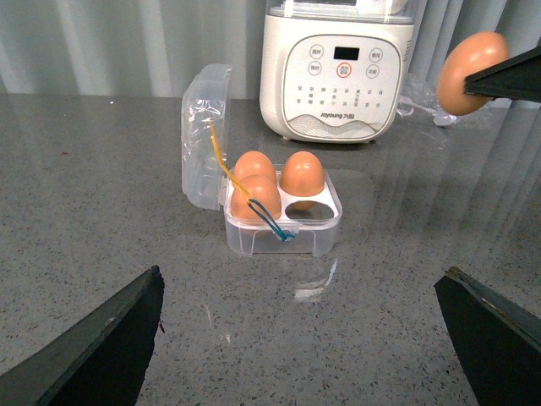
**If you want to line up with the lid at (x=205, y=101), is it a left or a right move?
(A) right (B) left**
B

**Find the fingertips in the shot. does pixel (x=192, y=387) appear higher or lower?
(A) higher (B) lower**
B

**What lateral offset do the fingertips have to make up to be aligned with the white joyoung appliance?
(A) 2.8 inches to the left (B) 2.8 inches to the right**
B

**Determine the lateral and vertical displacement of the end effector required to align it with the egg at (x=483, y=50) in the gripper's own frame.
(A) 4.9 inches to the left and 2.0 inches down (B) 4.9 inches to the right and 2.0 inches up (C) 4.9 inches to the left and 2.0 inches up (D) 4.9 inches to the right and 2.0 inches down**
B

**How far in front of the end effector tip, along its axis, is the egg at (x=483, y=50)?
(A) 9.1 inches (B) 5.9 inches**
B

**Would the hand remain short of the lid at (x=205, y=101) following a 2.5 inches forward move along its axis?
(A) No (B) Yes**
B

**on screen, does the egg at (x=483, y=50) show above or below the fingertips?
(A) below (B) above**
B

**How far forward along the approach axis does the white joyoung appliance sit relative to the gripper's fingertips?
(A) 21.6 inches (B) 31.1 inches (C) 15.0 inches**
C

